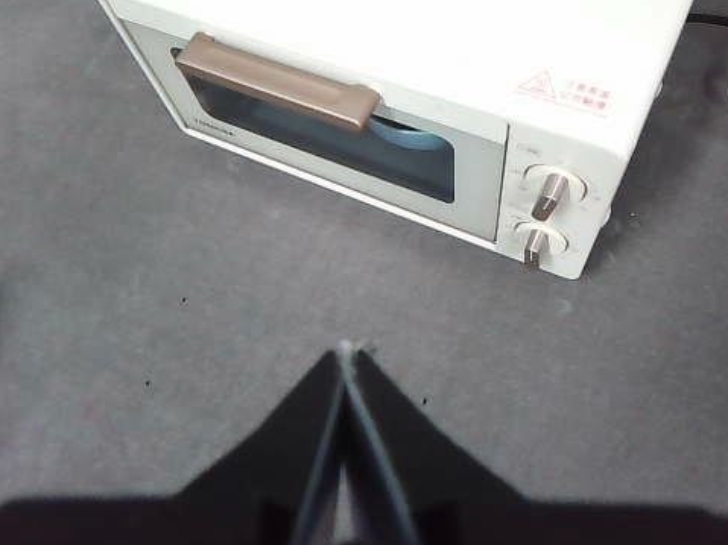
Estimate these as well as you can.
In this image, the depth of point (625, 66) is roughly 369 mm.
Of the oven at pixel (427, 41) and point (681, 290), the more remote from the camera is point (681, 290).
Between the bowl at pixel (395, 138) and the oven at pixel (427, 41), the distance is 78 mm.
Seen from the camera, of point (210, 351) and the bowl at pixel (395, 138) the further one is point (210, 351).
From the viewpoint of this photo, point (569, 192) is 402 mm away.
Looking through the camera, point (675, 255) is about 539 mm away.
